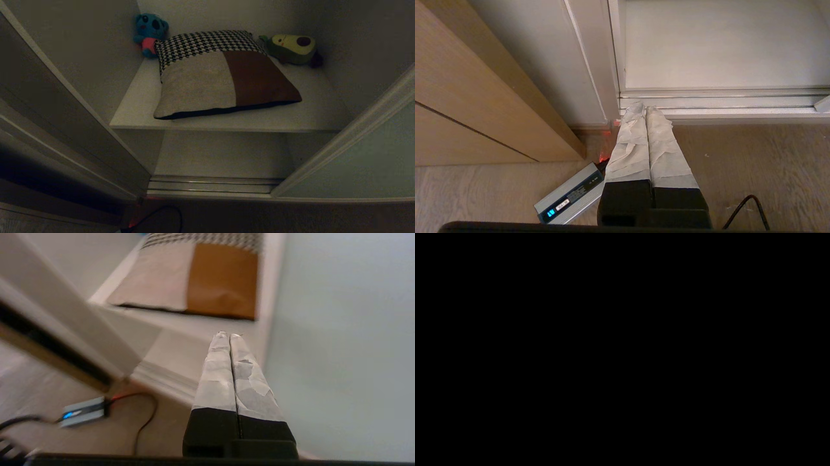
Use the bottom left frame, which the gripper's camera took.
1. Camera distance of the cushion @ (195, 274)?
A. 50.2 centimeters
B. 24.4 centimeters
A.
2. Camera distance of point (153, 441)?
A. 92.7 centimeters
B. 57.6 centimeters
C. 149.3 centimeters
A.
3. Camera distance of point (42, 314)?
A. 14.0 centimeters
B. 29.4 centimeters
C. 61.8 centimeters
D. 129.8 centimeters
C.
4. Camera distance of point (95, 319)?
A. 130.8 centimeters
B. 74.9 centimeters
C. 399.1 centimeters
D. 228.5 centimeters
B.
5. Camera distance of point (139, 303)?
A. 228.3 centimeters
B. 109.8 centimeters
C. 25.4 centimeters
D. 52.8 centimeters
D.
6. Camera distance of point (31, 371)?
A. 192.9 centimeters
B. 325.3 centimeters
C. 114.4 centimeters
C.
